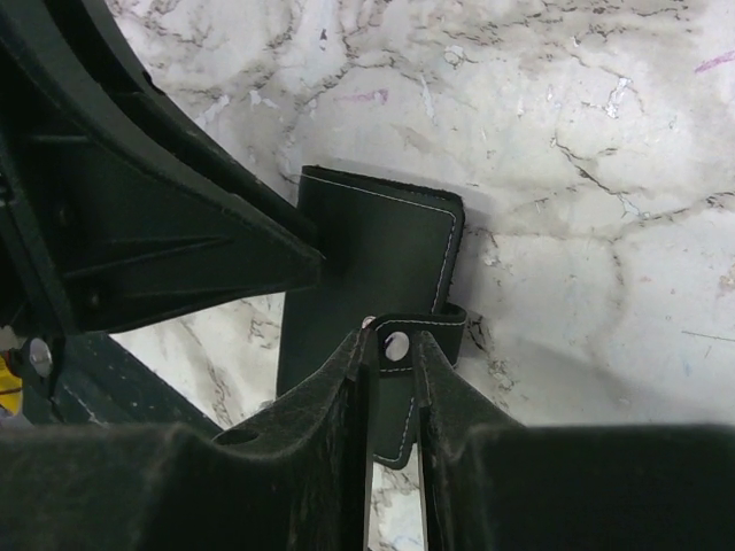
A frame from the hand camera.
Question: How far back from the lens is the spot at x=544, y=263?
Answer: 17 cm

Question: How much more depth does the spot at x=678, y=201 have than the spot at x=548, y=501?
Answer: 11 cm

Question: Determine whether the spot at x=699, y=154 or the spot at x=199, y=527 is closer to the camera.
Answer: the spot at x=199, y=527

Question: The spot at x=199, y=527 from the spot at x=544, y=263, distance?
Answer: 15 cm

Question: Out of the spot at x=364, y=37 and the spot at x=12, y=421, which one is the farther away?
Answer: the spot at x=12, y=421

